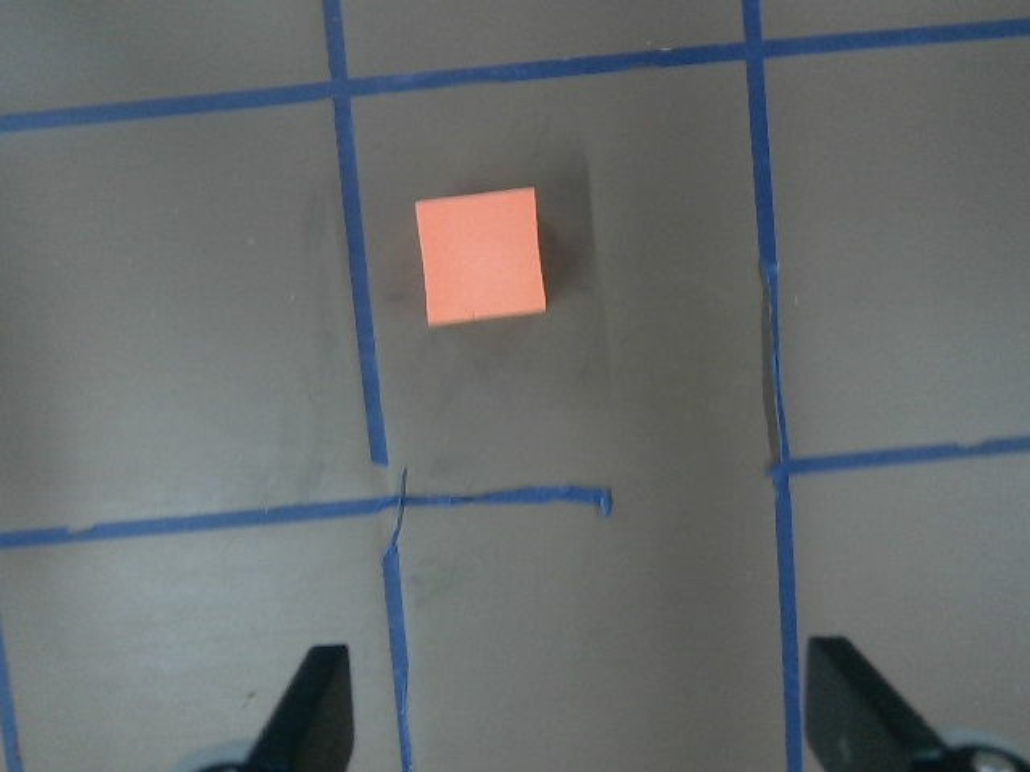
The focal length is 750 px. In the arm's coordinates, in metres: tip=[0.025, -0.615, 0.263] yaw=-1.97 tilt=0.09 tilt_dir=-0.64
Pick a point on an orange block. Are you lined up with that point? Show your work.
Orange block: at (480, 245)
Spot straight below the gripper: (533, 477)
Offset right in the picture ≈ -0.025 m
Offset up in the picture ≈ 0.127 m
Picture right, in the arm's axes = (cos(yaw), sin(yaw)) = (cos(-1.97), sin(-1.97)) = (-0.389, -0.921)
Picture up, in the arm's axes = (-sin(yaw), cos(yaw)) = (0.921, -0.389)
Move = offset right × picture right + offset up × picture up = -0.025 × (-0.389, -0.921) + 0.127 × (0.921, -0.389) = (0.127, -0.026) m
Target = tip + move = (0.025, -0.615) + (0.127, -0.026) = (0.152, -0.641) m
Length of the move = √(0.127² + (-0.026)²) = 0.130 m
Lined up (within 0.02 m)? 0.130 ≥ 0.02, so no
